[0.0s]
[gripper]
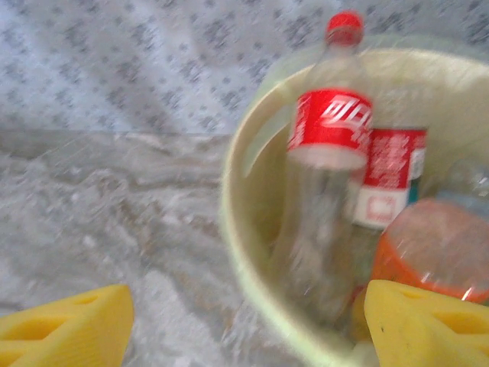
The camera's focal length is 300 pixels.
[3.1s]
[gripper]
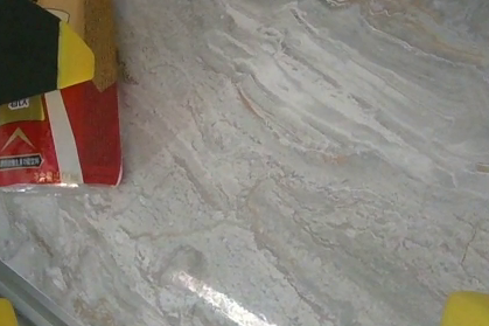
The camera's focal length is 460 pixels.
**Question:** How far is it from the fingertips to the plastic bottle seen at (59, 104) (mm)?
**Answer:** Approximately 200 millimeters.

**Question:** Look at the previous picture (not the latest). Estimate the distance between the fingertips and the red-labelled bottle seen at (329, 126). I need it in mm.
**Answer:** Approximately 155 millimeters.

